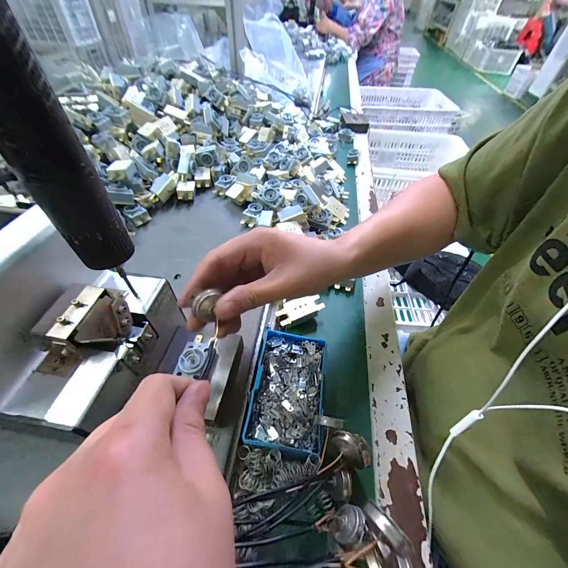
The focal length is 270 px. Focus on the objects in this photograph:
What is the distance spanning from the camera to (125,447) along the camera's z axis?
0.096 metres

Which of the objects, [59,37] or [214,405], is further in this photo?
[59,37]

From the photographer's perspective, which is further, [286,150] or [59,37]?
[59,37]

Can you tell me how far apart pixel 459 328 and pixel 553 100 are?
218 millimetres

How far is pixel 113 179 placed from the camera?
39.2 centimetres

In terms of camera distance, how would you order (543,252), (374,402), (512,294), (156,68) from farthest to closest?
(156,68), (374,402), (512,294), (543,252)

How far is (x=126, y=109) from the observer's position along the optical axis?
0.463 m

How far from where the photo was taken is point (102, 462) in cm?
9.1

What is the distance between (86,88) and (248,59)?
34.8 cm

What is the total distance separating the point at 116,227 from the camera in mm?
177

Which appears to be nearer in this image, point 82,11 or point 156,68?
point 156,68

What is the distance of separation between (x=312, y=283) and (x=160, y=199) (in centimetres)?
33.4

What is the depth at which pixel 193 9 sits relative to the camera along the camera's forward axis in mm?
777

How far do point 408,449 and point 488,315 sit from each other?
0.504 ft

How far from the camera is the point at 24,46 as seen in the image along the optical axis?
0.120m

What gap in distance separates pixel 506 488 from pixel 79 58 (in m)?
2.534

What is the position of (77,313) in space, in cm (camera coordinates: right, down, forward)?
(-14.4, 2.1, 18.8)

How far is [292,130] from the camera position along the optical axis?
0.565 meters

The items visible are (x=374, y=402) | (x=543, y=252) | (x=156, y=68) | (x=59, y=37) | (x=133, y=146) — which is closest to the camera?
(x=543, y=252)

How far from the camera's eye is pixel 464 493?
0.232 metres

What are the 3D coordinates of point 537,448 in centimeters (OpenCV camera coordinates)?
(18.2, 11.8, 19.5)

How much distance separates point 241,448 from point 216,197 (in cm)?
37.4

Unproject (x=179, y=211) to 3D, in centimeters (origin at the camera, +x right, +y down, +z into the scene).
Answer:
(-16.8, -11.7, 43.6)
